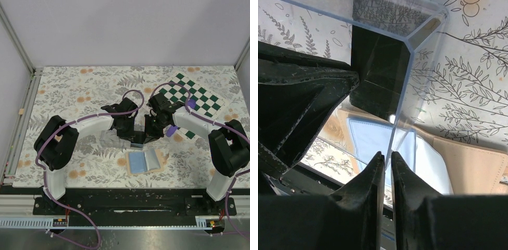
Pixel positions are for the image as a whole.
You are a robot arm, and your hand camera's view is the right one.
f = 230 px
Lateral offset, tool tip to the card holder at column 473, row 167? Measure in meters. right: 0.073
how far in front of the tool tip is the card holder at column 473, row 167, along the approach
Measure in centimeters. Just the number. 1.6
